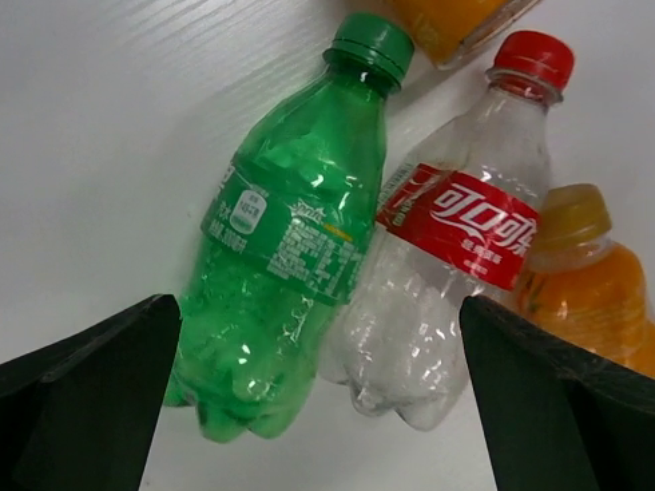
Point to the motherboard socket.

The camera can't see the motherboard socket from here.

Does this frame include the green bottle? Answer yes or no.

yes

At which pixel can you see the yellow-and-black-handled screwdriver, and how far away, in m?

This image doesn't seem to have a yellow-and-black-handled screwdriver in it.

